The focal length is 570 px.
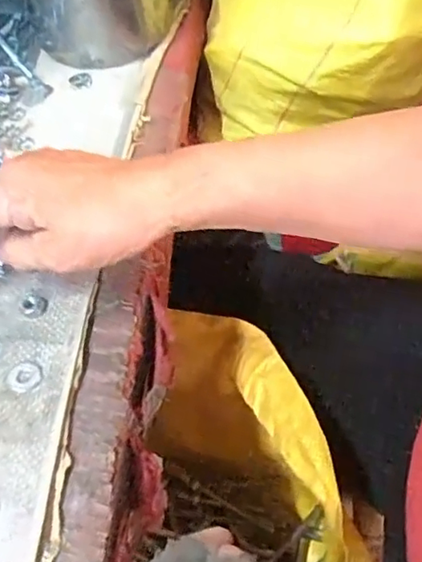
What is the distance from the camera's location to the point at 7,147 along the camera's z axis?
441mm

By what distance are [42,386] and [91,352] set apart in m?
0.03

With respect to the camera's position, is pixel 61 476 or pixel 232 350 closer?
pixel 61 476

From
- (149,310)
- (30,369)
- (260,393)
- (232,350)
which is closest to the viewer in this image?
(30,369)

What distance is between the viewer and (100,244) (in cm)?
30.1

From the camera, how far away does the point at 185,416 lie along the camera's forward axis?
64.0cm

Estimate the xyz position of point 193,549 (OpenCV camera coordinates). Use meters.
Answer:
(-0.007, 0.110, 0.245)

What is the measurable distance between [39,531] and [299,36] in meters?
0.42

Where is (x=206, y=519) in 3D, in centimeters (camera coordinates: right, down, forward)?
(-0.5, 24.1, 60.3)

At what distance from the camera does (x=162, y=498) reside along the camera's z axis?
1.120 ft

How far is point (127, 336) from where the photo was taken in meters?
0.35

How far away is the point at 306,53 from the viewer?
0.49m

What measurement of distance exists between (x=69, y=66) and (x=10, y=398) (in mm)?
299

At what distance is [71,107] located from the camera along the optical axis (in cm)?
46.9

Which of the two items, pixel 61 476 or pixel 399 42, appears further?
pixel 399 42

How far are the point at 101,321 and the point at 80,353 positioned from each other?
0.078 feet

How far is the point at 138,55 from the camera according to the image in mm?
500

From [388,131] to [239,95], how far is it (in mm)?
250

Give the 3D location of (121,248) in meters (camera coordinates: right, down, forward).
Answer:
(-0.047, -0.018, 0.304)

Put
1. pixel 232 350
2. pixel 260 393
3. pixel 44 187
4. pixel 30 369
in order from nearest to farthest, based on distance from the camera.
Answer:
pixel 44 187
pixel 30 369
pixel 260 393
pixel 232 350

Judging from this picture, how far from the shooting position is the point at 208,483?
0.62m

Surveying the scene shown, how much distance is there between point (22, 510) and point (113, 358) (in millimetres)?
90
